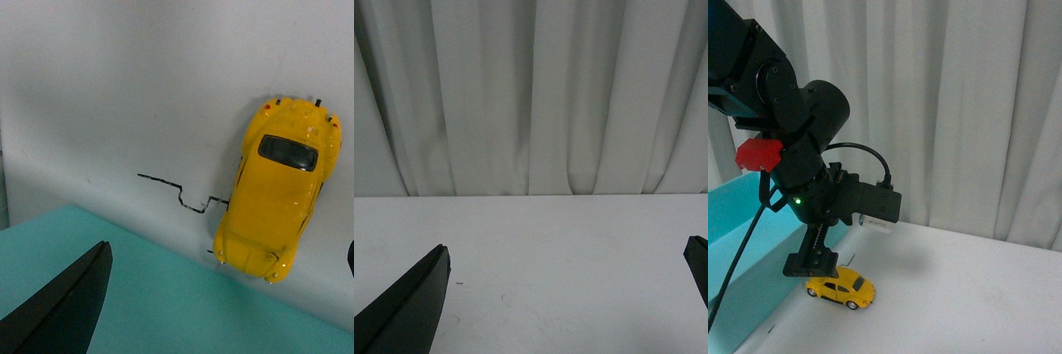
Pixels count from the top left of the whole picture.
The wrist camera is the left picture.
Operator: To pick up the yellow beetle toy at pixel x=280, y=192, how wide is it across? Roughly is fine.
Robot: 38 millimeters
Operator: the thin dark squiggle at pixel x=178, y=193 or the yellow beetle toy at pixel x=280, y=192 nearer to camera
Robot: the yellow beetle toy
